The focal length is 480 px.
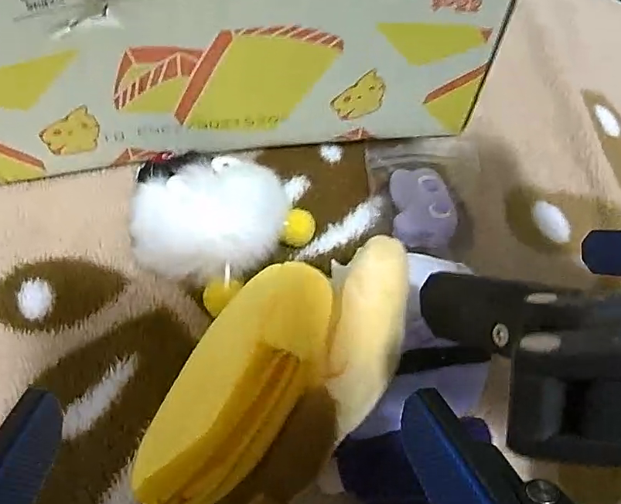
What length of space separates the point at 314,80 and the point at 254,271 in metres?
0.084

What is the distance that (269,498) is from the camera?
0.095 meters

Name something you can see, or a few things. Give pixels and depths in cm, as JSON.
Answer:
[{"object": "cardboard box", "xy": [224, 70], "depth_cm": 17.7}, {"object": "yellow plush", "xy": [240, 387], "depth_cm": 10.1}]

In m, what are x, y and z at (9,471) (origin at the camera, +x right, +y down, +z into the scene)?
(-0.055, 0.042, 0.069)

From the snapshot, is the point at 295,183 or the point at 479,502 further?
the point at 295,183

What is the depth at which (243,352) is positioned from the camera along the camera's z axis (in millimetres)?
107

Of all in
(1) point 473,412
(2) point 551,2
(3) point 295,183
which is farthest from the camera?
(2) point 551,2

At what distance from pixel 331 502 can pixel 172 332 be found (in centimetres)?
9.1

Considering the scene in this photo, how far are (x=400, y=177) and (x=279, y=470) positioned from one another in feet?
0.520

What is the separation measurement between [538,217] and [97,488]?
241mm

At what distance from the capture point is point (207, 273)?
0.545 feet

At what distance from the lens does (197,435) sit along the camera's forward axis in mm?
98

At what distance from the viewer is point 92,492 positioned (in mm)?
146

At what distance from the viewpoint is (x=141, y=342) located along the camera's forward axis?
17.5 centimetres

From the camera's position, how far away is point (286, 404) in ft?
0.330

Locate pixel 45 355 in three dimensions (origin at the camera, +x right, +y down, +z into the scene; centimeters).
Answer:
(-10.6, 4.2, 16.8)

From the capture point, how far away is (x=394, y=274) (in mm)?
130

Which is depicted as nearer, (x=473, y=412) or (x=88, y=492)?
(x=88, y=492)
